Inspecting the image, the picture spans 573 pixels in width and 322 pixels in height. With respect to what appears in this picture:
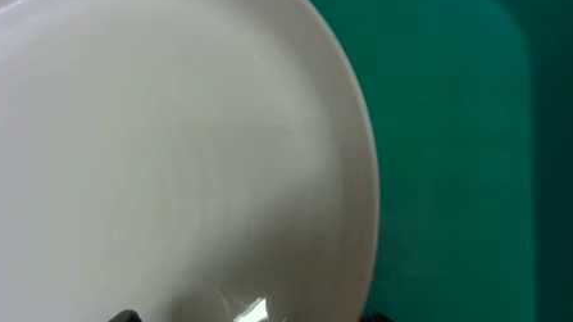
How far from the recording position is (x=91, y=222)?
0.390 feet

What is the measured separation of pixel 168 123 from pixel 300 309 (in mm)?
67

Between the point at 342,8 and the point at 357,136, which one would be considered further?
the point at 342,8

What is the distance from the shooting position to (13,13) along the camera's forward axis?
0.14 meters

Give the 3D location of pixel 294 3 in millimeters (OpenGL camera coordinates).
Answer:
(2, 46, -124)

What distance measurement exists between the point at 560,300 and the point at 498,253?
17 mm

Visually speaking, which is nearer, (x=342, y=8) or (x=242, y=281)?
(x=242, y=281)

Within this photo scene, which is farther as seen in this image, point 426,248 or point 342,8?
point 342,8

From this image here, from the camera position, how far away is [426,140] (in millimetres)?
128

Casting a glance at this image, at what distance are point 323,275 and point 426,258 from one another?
30 mm

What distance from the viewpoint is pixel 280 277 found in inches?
4.35

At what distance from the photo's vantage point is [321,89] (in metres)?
0.12

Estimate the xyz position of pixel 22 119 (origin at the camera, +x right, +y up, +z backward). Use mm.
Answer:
(-87, 14, -130)

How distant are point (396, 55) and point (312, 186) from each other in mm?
53

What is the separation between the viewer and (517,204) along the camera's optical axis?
120 millimetres

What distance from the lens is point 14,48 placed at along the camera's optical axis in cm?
13.6

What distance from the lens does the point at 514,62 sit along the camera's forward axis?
5.19 inches

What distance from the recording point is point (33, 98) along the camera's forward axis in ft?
0.43

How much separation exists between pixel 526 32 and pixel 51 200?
0.15 m

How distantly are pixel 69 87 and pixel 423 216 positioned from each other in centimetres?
11.7

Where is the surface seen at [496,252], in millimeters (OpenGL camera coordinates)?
(57, -25, -117)
